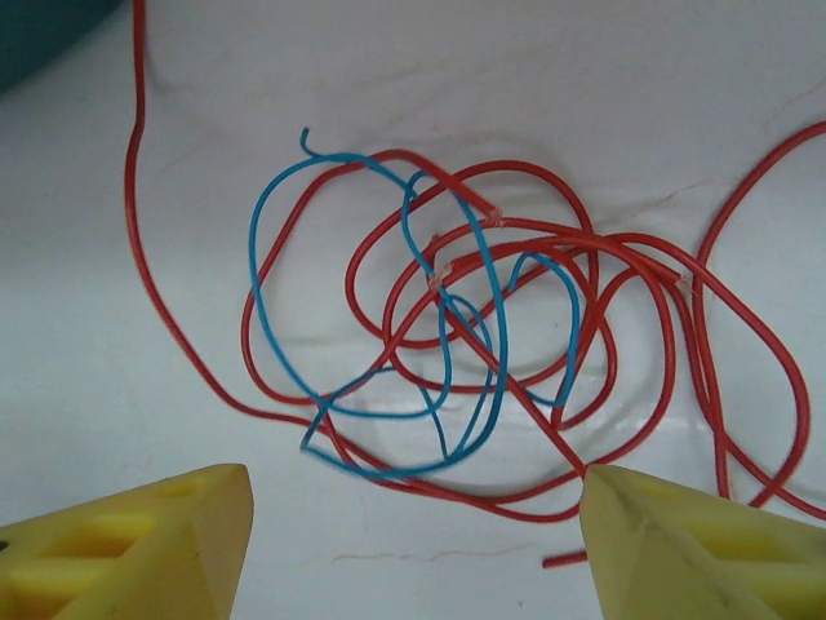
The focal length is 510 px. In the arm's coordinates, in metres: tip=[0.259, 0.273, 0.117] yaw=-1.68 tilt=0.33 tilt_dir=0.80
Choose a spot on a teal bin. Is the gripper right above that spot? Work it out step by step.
Teal bin: at (39, 29)
Where the gripper would land: (486, 337)
Gap right in the image ≈ -0.152 m
Gap up in the image ≈ 0.104 m
Image right, in the arm's axes = (cos(yaw), sin(yaw)) = (cos(-1.68), sin(-1.68)) = (-0.109, -0.994)
Image up, in the arm's axes = (-sin(yaw), cos(yaw)) = (0.994, -0.109)
Move = gap right * image right + gap up * image up = -0.152 * (-0.109, -0.994) + 0.104 * (0.994, -0.109) = (0.120, 0.140) m
New position = tip + move = (0.259, 0.273) + (0.120, 0.140) = (0.379, 0.413) m
Distance to move = sqrt(0.120^2 + 0.140^2) = 0.184 m
Lined up (within 0.02 m)? 0.184 >= 0.02, so no
